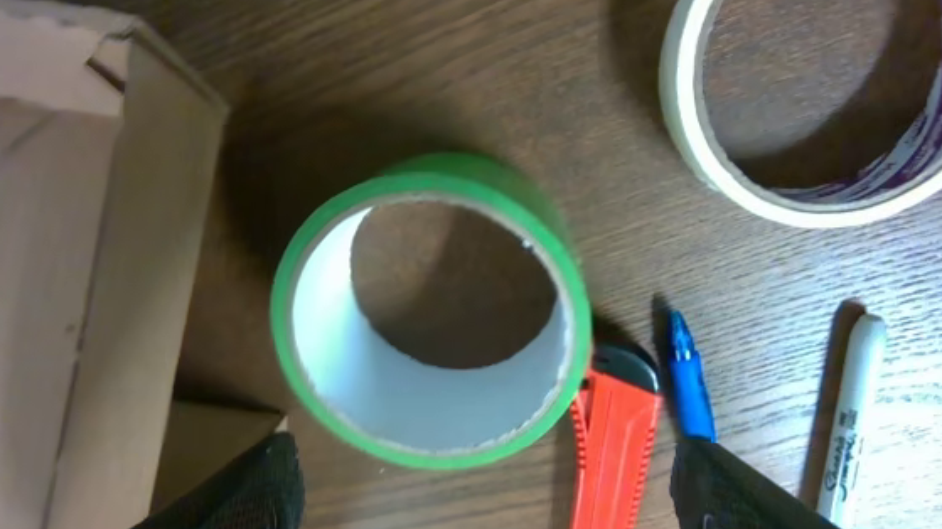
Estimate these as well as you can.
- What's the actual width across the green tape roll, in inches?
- 3.5 inches
